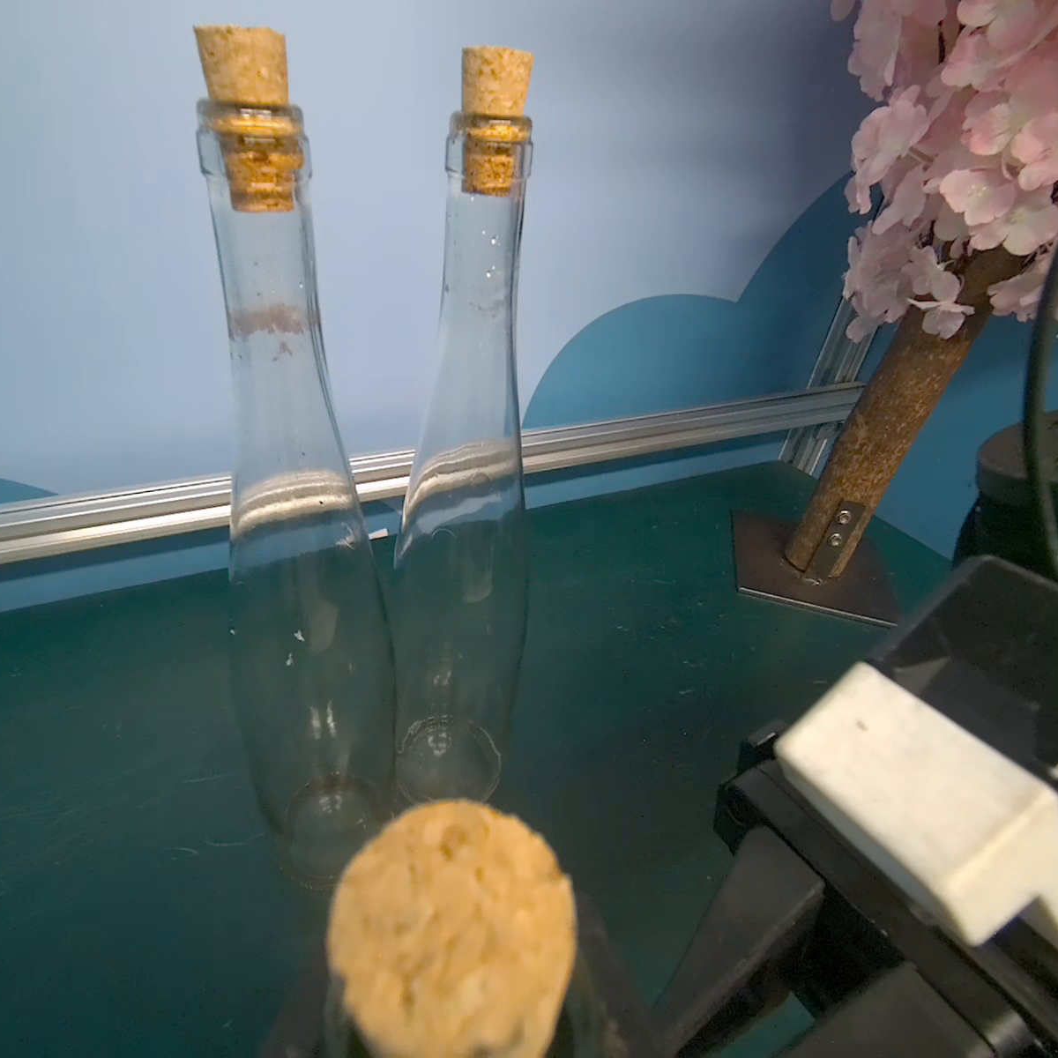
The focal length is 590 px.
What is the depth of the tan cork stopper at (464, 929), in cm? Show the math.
Physical span ≈ 3.0 cm
Opposite edges: (328, 929), (575, 929)
Apparent span = 575 - 328 = 247 px
Distance = focal length · physical span / apparent span = 590 · 3.0 / 247 = 7.2 cm
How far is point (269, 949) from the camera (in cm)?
29.7
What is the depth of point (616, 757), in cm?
40.2
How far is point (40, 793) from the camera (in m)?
0.350
